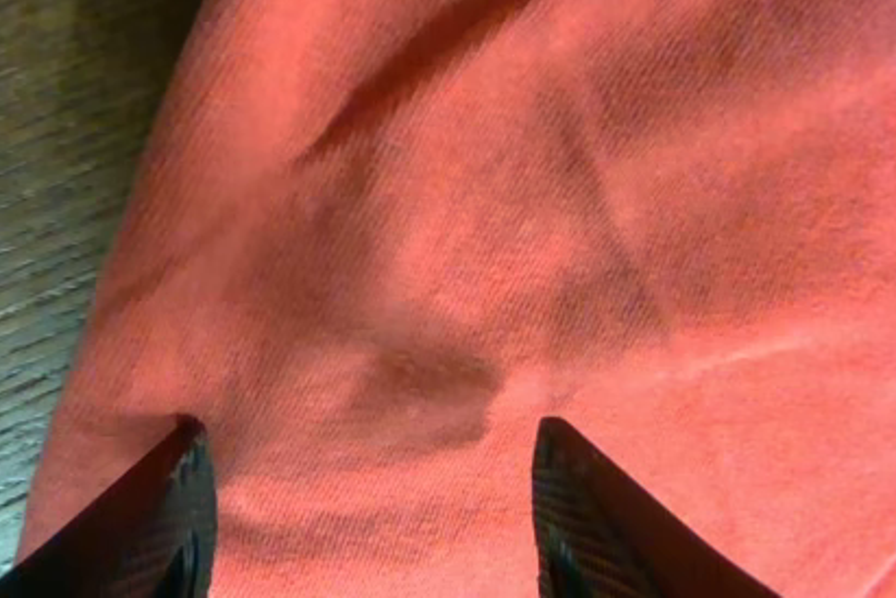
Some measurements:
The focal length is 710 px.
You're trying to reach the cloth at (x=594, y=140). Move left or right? Right
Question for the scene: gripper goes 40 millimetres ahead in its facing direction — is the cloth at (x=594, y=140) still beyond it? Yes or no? No
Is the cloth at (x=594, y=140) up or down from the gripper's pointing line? Up
